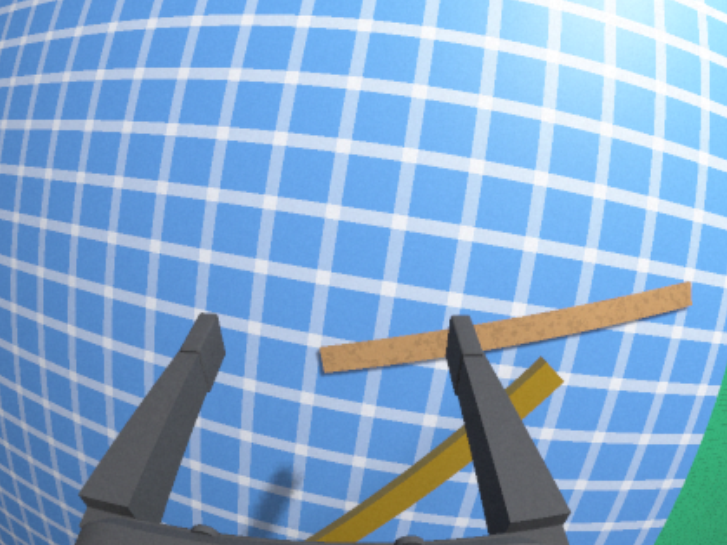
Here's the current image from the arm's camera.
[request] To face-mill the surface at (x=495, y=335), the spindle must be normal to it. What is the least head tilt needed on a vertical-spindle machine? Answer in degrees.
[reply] 0
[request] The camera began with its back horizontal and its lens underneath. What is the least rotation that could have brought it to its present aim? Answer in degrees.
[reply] 9
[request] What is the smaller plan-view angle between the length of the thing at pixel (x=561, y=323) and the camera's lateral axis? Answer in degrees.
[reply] 10
